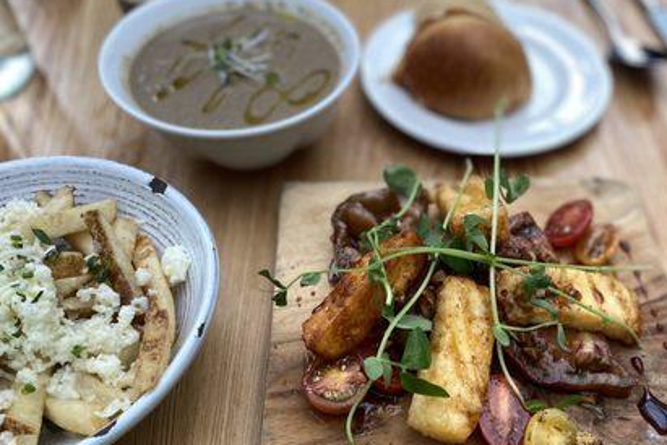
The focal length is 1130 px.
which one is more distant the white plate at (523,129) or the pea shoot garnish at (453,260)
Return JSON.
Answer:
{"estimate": "white plate"}
